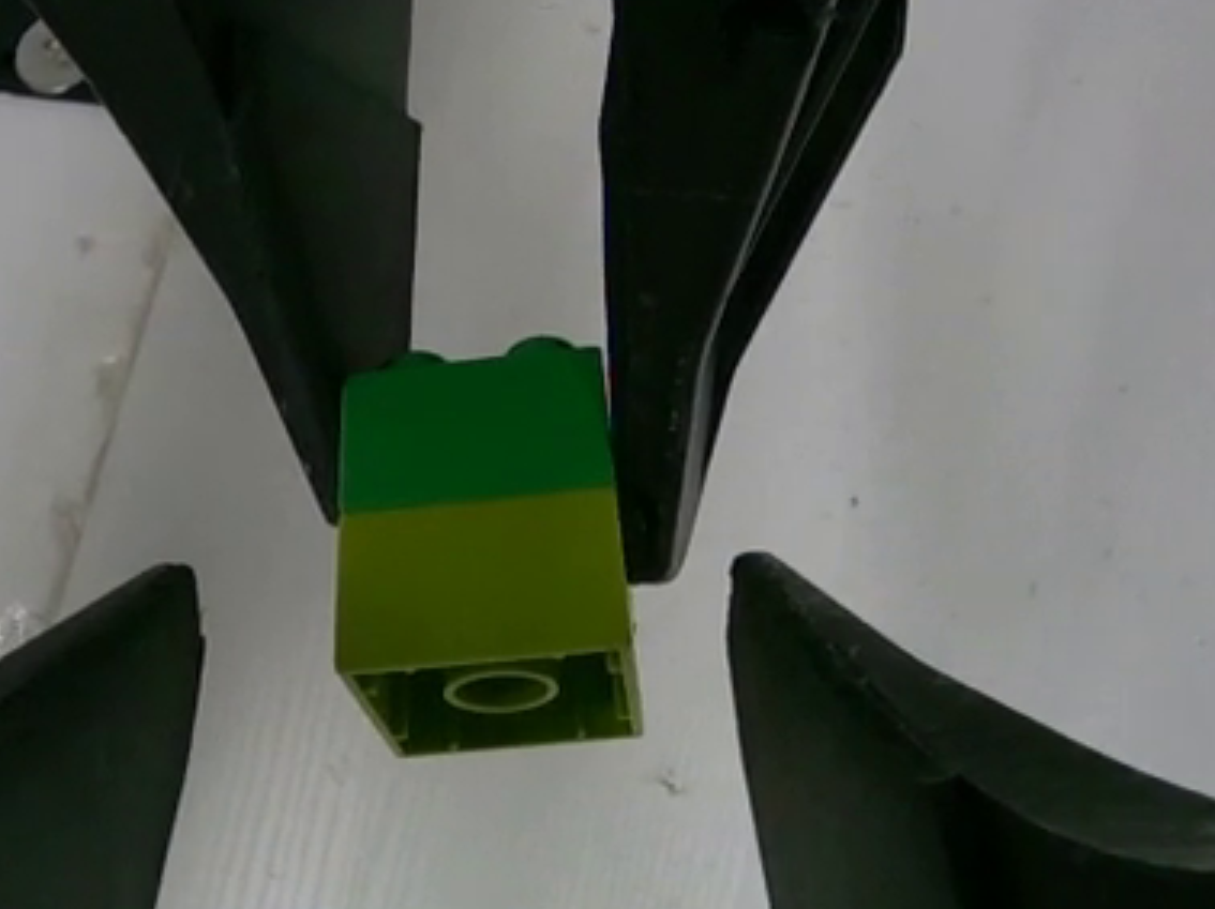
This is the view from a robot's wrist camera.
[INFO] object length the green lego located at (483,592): 2 inches
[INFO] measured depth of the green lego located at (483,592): 5 inches
